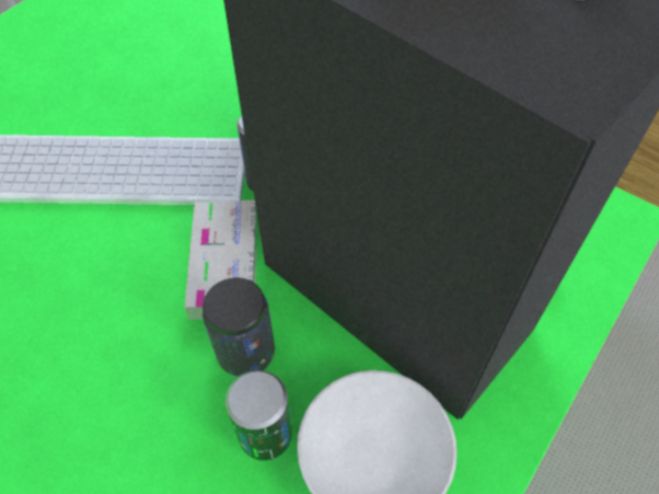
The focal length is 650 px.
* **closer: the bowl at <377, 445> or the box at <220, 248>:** the bowl
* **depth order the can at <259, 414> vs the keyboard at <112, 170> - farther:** the keyboard
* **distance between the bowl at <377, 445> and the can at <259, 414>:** 17.6 cm
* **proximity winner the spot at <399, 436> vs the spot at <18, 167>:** the spot at <399, 436>
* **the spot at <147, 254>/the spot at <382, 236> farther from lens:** the spot at <147, 254>
